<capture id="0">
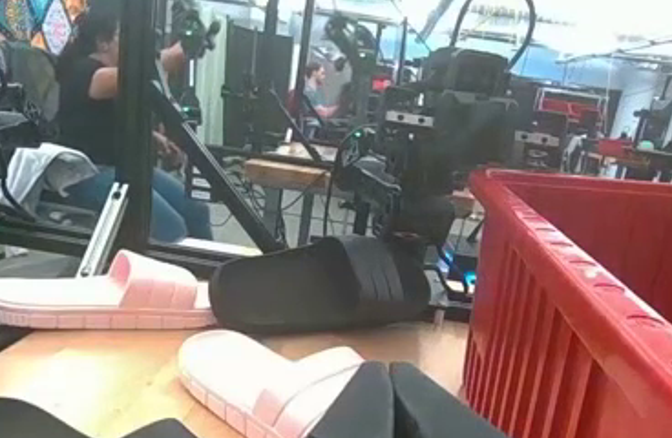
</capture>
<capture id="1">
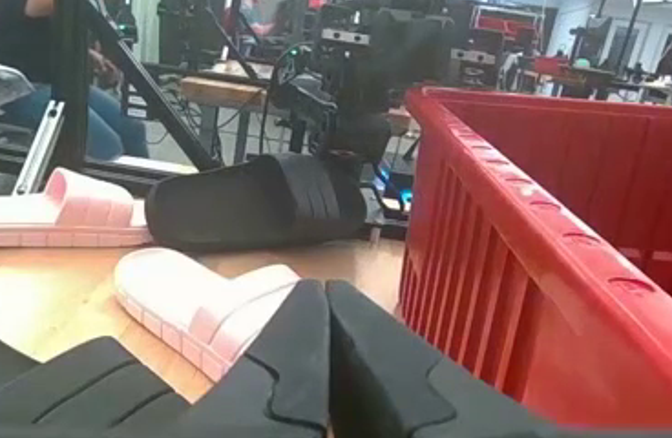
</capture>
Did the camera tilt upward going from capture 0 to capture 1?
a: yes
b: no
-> b
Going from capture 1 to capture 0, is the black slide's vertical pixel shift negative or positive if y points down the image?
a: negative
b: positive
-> b
